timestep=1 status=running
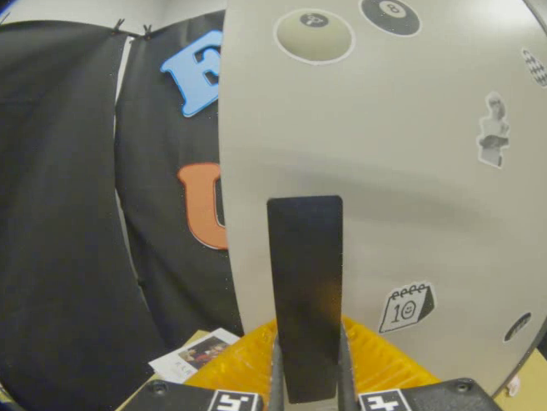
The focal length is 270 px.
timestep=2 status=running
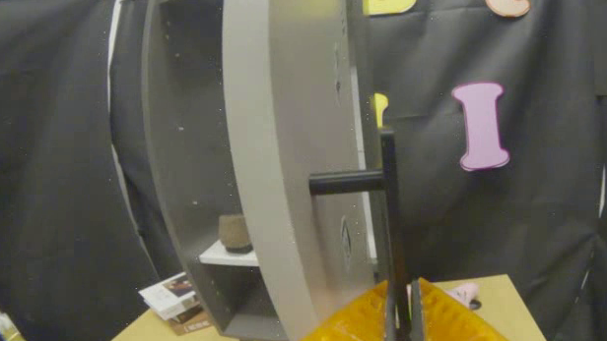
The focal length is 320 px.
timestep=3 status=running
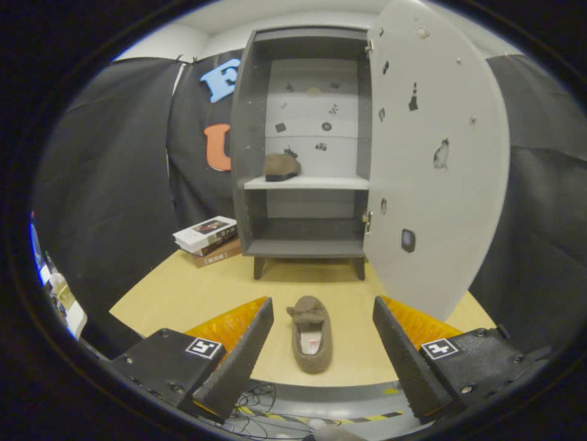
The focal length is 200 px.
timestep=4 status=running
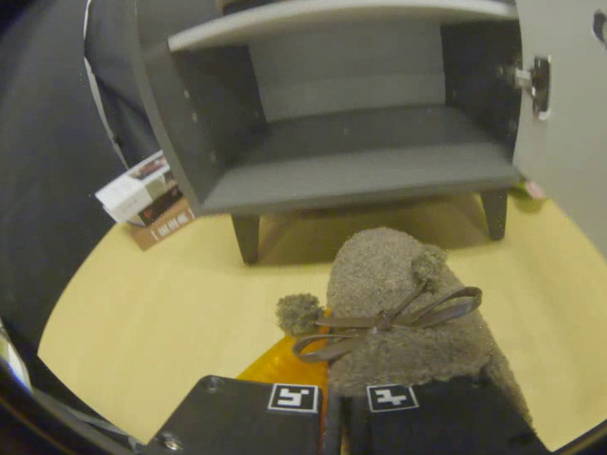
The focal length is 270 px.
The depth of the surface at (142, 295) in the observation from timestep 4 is 36.9 cm.
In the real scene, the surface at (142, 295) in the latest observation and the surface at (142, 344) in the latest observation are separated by 10.9 cm, point to point.
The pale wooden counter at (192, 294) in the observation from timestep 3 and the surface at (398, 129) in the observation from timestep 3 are 69.4 cm apart.
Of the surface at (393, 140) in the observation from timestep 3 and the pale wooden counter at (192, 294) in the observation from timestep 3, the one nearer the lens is the surface at (393, 140) in the observation from timestep 3.
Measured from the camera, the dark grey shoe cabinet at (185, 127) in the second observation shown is 62.8 cm away.
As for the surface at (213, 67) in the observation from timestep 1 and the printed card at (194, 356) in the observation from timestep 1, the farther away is the surface at (213, 67) in the observation from timestep 1.
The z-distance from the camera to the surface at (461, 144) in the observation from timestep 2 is 91.9 cm.
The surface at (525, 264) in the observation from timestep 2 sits 92.8 cm from the camera.
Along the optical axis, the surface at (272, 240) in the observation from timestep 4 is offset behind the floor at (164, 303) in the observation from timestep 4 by 8.5 cm.
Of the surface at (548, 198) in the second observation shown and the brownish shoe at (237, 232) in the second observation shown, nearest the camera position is the brownish shoe at (237, 232) in the second observation shown.
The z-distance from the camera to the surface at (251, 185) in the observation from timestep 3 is 51.2 cm.
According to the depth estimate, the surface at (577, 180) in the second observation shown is 79.6 cm from the camera.
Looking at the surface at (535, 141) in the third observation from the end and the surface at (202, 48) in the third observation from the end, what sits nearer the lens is the surface at (202, 48) in the third observation from the end.
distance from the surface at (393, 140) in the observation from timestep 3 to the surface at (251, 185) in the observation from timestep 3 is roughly 36.1 cm
